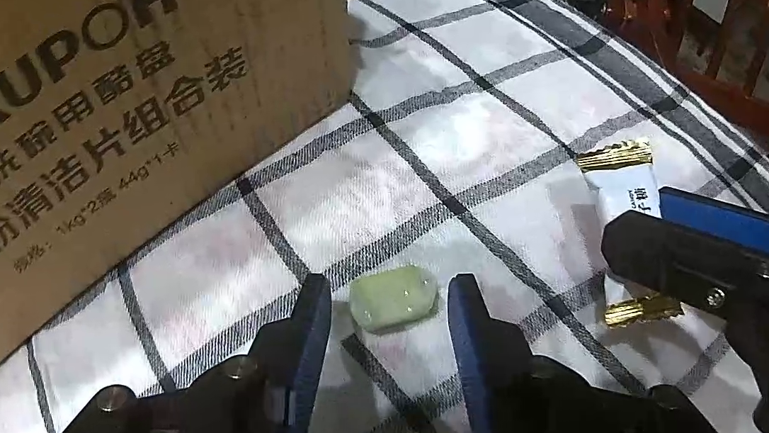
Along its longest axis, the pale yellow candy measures 29mm.
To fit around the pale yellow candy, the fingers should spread 17mm.
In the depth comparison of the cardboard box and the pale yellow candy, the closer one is the cardboard box.
